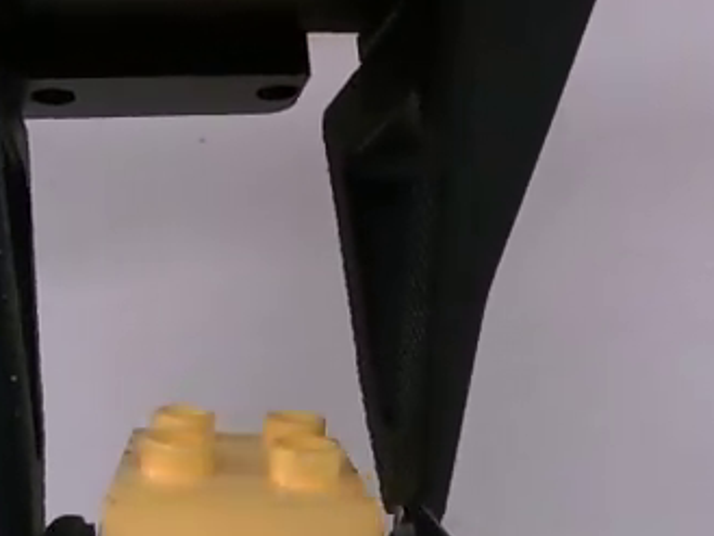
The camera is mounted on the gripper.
<question>The spot at pixel <131, 150> is further than the spot at pixel <693, 207> by how much in cm? Say it as you would aloud.</question>
<answer>Five centimetres.</answer>
<question>The spot at pixel <42, 126> is further than the spot at pixel <474, 189> by how much in cm? Say it as you would aloud.</question>
<answer>Twenty-seven centimetres.</answer>
<question>Which one's further back, the spot at pixel <617, 1> or the spot at pixel <372, 7>?</question>
<answer>The spot at pixel <617, 1>.</answer>
<question>How far from the camera would you say the spot at pixel <652, 105> is in cm? Say it as you would aloud.</question>
<answer>Thirty-four centimetres.</answer>
<question>Work out how far the spot at pixel <652, 105> is from the spot at pixel <474, 189>. Answer in cm. Say it as you would aloud.</question>
<answer>Twenty-six centimetres.</answer>
<question>Using depth, how far is the spot at pixel <617, 1> from the spot at pixel <693, 207> in cm? Say it as you would aloud.</question>
<answer>Thirteen centimetres.</answer>
